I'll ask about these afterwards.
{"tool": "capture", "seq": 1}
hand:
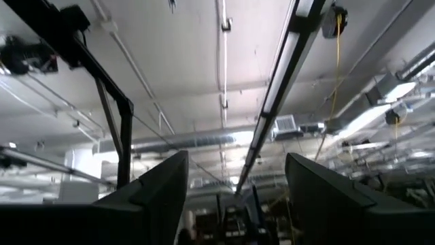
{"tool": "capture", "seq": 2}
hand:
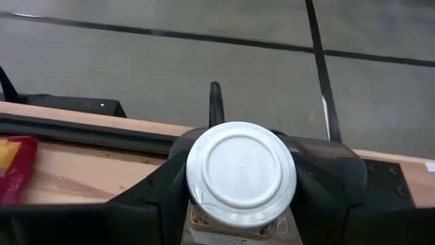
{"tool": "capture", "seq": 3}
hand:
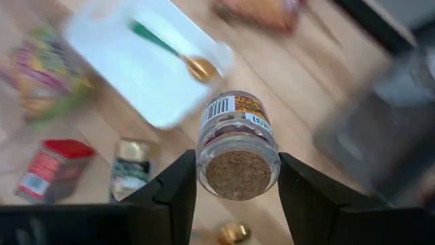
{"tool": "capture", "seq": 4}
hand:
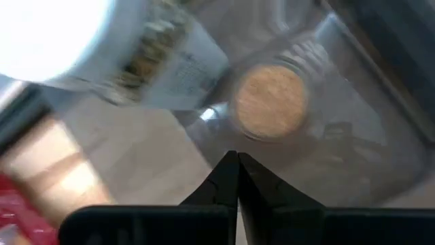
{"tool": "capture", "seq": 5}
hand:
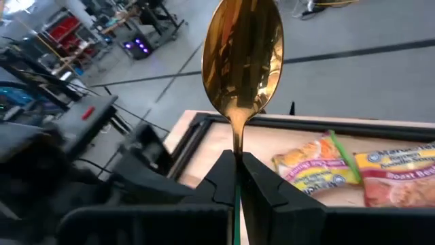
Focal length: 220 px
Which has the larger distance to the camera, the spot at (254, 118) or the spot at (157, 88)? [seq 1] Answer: the spot at (254, 118)
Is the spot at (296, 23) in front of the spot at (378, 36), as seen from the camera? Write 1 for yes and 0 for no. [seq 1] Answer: 1
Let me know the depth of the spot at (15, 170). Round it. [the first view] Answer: 4.3 m
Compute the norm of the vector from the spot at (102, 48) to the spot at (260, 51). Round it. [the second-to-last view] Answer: 0.1 m
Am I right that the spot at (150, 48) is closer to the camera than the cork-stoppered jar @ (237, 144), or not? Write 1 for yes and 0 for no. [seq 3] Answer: 0
